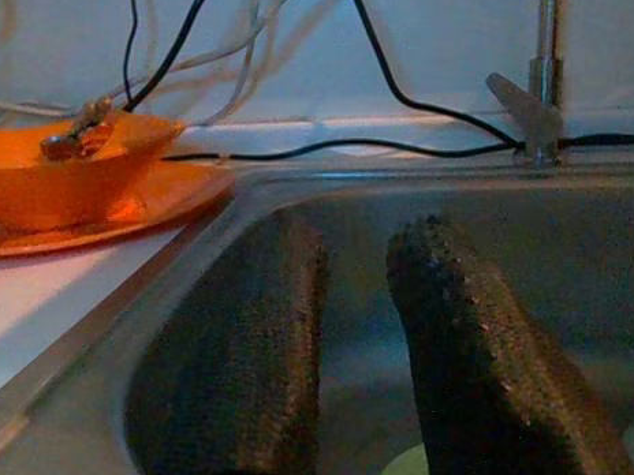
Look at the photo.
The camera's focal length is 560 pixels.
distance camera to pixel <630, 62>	46 centimeters
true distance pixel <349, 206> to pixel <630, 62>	28 centimeters
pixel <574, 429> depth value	6 centimeters
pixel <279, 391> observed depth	6 centimeters
